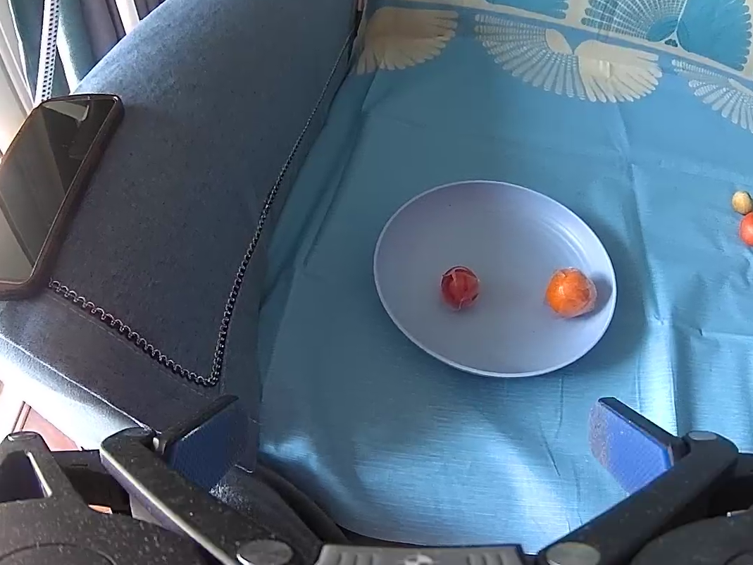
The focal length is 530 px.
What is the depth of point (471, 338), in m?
0.391
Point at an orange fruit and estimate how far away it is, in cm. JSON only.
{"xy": [570, 292], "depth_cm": 39.1}
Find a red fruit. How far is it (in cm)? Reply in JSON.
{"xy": [458, 286], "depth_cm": 39.6}
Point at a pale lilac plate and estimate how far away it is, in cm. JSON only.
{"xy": [494, 219], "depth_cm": 46.1}
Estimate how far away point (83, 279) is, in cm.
24.1
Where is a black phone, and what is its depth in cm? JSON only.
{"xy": [33, 195], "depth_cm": 24.5}
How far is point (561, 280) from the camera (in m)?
0.396
